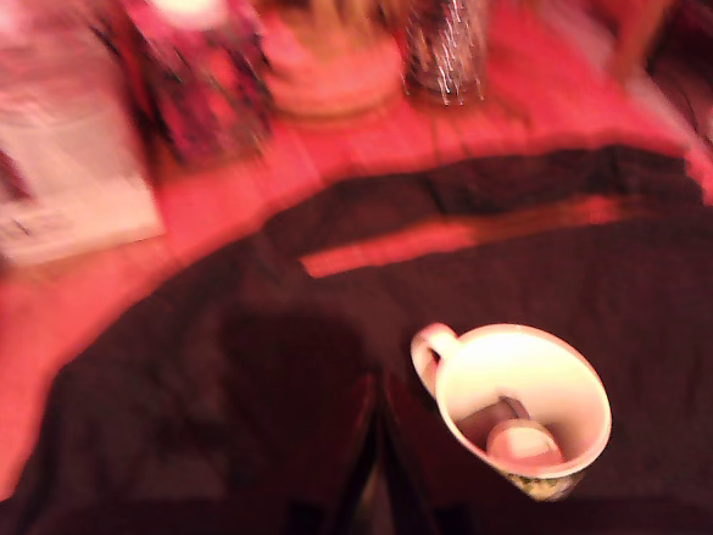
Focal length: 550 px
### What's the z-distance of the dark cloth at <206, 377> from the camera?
about 0.358 metres

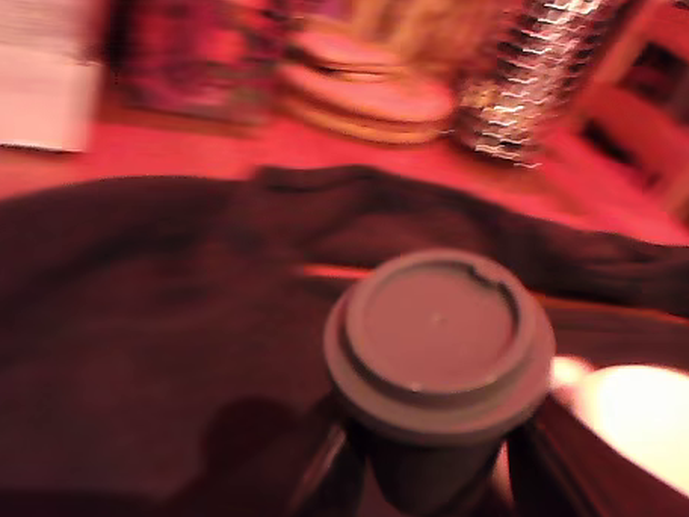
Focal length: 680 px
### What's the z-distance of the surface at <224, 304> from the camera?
about 0.285 metres

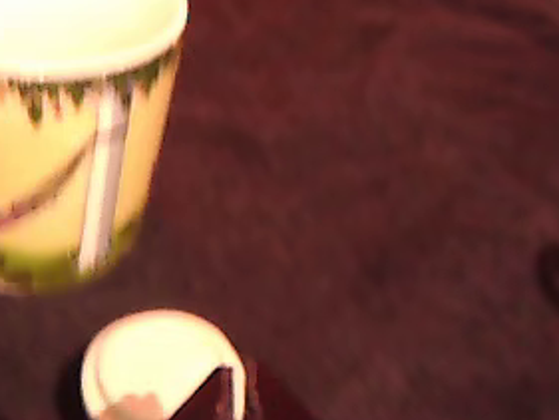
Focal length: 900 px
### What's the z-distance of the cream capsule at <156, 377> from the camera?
about 0.192 metres

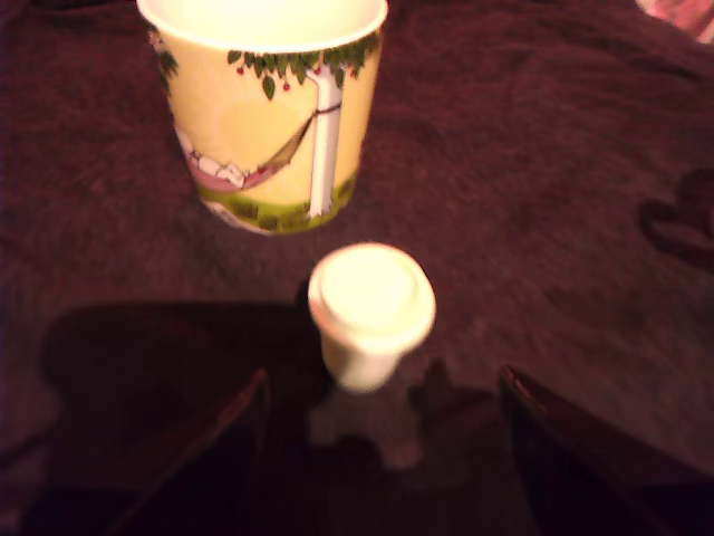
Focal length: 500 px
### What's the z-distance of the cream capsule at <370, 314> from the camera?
about 0.136 metres

